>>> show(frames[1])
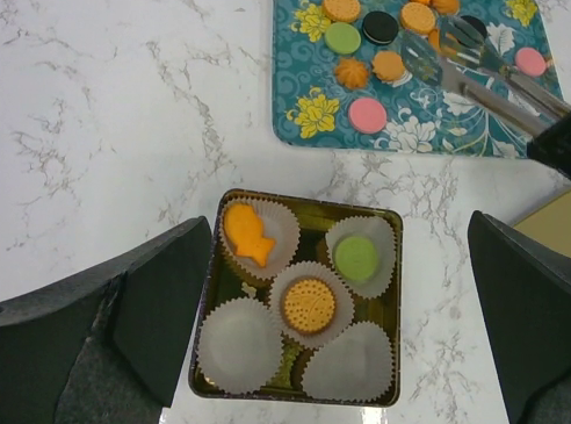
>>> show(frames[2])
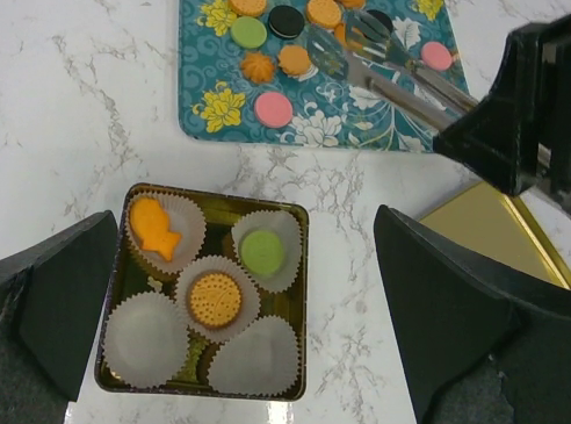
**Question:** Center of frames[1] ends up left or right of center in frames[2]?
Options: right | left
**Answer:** left

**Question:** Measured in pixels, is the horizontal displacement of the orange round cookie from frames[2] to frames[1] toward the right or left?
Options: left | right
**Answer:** right

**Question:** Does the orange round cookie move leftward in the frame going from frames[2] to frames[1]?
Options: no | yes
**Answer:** no

